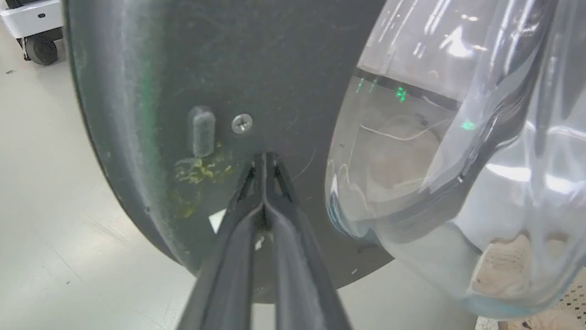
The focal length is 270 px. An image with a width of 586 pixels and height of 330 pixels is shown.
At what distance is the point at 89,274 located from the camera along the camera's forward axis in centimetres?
58.3

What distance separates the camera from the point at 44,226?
654 millimetres

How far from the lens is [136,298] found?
556 millimetres

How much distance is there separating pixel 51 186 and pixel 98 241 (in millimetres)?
288

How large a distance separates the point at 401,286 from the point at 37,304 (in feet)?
2.52

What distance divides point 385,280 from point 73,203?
2.682 feet

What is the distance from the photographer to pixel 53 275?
57.6cm

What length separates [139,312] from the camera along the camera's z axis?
1.775 ft

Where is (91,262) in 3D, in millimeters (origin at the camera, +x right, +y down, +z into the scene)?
(-469, 230, 600)

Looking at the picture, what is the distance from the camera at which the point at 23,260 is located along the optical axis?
1.940 feet

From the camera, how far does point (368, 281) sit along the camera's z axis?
0.58 metres

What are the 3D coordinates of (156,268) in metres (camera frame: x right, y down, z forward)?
(-0.310, 0.235, 0.602)

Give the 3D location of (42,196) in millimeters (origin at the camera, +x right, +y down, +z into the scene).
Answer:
(-722, 94, 711)

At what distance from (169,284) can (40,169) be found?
60.8cm

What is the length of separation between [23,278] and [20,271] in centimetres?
2.6

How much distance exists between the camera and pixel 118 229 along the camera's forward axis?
655 millimetres

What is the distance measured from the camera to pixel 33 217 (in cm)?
66.7

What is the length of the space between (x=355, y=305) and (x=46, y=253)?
72.3 centimetres
